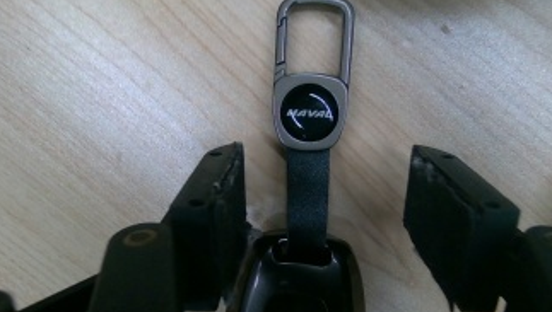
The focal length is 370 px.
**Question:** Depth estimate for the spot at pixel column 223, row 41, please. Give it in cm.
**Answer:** 10.9 centimetres

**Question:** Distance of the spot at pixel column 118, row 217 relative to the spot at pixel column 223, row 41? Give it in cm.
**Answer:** 6.3 centimetres

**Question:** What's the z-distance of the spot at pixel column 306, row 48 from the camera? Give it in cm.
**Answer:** 10.7 centimetres

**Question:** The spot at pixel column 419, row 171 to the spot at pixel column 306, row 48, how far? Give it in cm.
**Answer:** 4.8 centimetres

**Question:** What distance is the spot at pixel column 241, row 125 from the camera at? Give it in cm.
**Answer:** 11.2 centimetres

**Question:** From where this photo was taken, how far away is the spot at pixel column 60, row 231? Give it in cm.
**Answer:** 12.1 centimetres

